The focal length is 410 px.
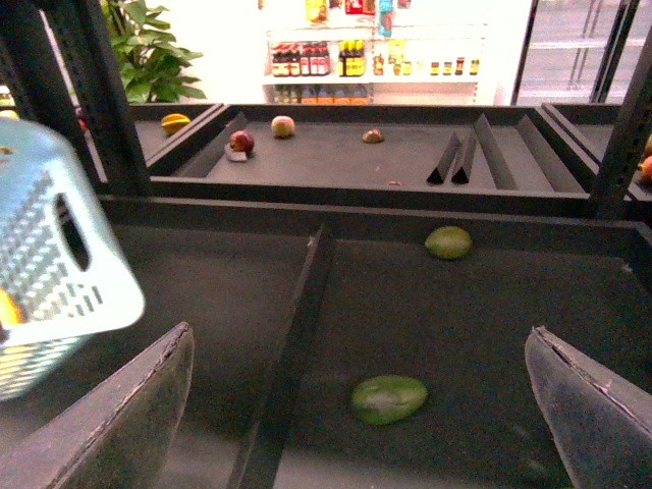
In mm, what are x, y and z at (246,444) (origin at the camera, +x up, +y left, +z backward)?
(-214, 88, -442)

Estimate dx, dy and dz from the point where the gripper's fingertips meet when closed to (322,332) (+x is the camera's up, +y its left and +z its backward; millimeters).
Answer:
(-116, 15, -576)

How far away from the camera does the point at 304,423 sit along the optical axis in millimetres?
535

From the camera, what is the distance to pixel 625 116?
0.707 meters

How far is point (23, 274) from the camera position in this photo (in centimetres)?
45.3

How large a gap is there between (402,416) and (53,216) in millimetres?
472

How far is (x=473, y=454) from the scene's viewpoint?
0.486 m

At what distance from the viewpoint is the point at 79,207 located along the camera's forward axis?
391 mm

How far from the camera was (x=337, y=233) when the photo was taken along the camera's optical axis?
2.900 feet

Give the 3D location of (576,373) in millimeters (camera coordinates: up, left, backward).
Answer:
(-25, -51, -82)

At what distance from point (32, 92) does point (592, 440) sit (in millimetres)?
1030

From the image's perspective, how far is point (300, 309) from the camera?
0.626 metres

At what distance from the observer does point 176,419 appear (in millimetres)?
90

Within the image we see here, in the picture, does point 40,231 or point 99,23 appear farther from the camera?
point 99,23

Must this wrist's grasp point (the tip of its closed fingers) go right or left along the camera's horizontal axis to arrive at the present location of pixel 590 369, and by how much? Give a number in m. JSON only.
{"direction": "right", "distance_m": 0.046}

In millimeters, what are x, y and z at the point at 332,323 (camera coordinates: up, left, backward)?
(-126, -10, -694)

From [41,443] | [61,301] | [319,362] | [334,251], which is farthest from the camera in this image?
[334,251]

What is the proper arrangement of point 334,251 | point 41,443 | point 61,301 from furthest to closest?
point 334,251 → point 61,301 → point 41,443

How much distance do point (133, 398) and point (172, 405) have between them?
16 mm

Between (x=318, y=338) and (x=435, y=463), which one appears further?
(x=318, y=338)

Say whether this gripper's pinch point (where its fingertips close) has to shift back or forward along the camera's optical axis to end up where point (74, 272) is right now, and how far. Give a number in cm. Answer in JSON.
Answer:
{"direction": "forward", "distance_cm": 31.9}

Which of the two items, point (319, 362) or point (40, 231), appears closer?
point (40, 231)

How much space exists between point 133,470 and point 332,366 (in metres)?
0.556

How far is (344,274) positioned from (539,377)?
27.70 inches

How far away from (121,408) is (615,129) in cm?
90.5

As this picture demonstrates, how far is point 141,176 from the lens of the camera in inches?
37.05

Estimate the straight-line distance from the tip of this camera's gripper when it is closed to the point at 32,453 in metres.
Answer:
0.066
